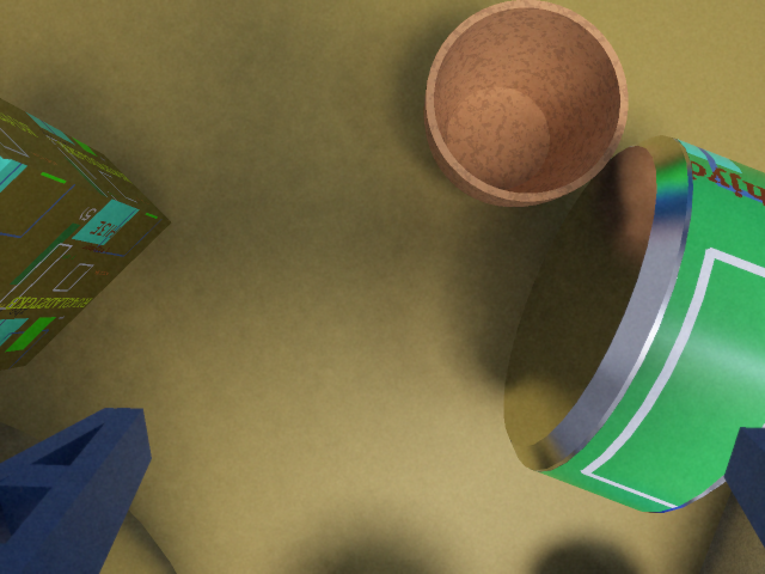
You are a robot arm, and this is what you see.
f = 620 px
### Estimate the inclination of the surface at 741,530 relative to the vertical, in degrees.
0

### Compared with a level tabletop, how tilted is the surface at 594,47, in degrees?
88

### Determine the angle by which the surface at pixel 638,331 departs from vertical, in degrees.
44

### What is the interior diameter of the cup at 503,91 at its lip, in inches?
1.9

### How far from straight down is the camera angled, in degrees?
2

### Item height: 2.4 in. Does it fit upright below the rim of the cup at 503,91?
No.

